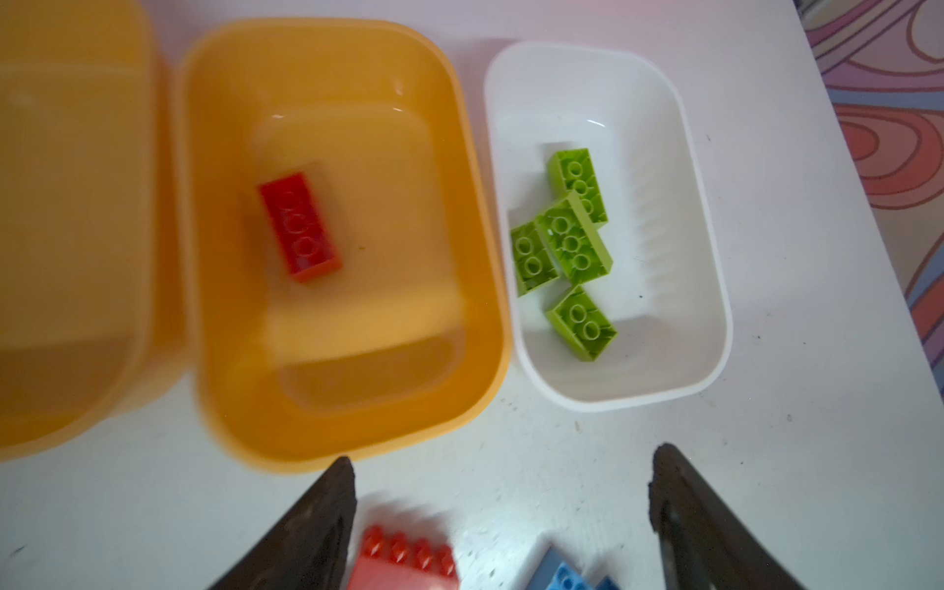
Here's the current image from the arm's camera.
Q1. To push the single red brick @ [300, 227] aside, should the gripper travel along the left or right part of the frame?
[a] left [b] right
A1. a

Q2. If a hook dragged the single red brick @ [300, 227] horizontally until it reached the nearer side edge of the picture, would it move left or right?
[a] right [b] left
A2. b

